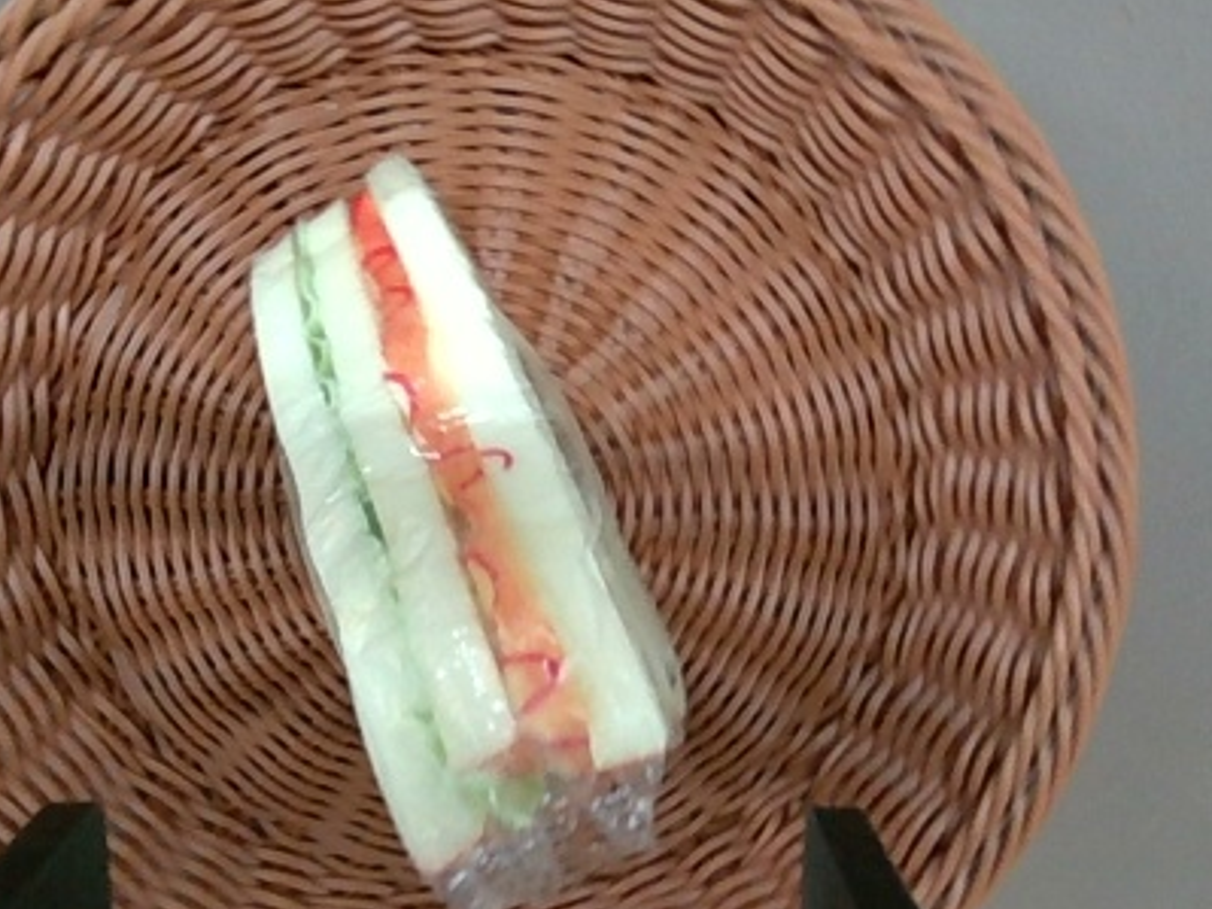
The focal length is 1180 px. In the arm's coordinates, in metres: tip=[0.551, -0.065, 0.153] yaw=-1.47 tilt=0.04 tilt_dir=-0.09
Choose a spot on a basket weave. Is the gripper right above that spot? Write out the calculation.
Basket weave: pixel (782, 235)
Where the gripper would land: (474, 754)
Error right in the image ≈ 0.072 m
Error up in the image ≈ 0.087 m
Image right, in the arm's axes = (cos(yaw), sin(yaw)) = (cos(-1.47), sin(-1.47)) = (0.101, -0.995)
Image up, in the arm's axes = (-sin(yaw), cos(yaw)) = (0.995, 0.101)
Move = error right × image right + error up × image up = 0.072 × (0.101, -0.995) + 0.087 × (0.995, 0.101) = (0.094, -0.063) m
New position = tip + move = (0.551, -0.065) + (0.094, -0.063) = (0.645, -0.128) m
Distance to move = √(0.094² + (-0.063)²) = 0.113 m
Lined up (within 0.02 m)? 0.113 ≥ 0.02, so no
